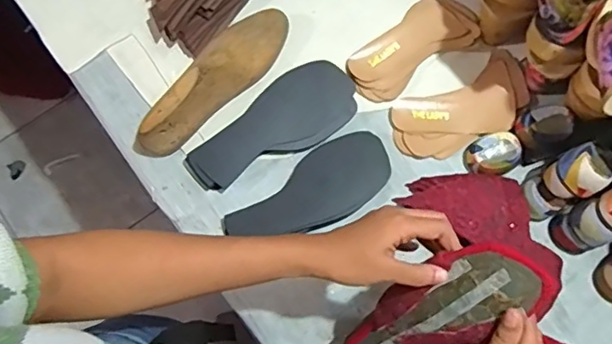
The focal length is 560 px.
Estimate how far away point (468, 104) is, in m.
0.709
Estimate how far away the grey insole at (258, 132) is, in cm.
69.9
